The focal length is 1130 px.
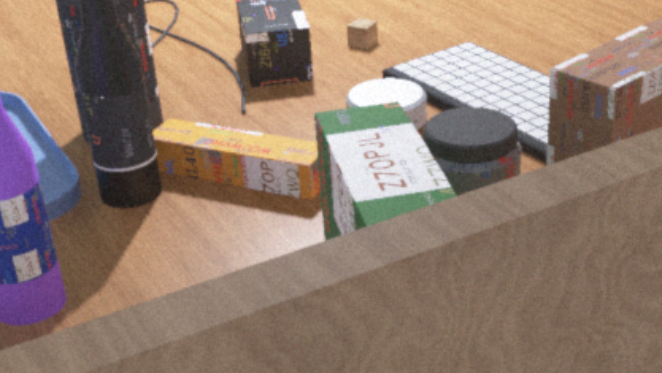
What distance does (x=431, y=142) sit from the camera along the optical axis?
32.99 inches

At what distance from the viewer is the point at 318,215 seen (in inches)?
41.48

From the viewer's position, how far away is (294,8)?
135.6 centimetres

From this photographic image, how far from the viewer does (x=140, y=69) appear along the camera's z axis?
3.443 feet

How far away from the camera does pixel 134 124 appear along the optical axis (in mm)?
1055

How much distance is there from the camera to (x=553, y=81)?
2.623ft

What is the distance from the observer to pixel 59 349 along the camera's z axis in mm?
273

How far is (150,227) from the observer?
1.05 metres

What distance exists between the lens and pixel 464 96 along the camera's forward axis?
4.018 feet
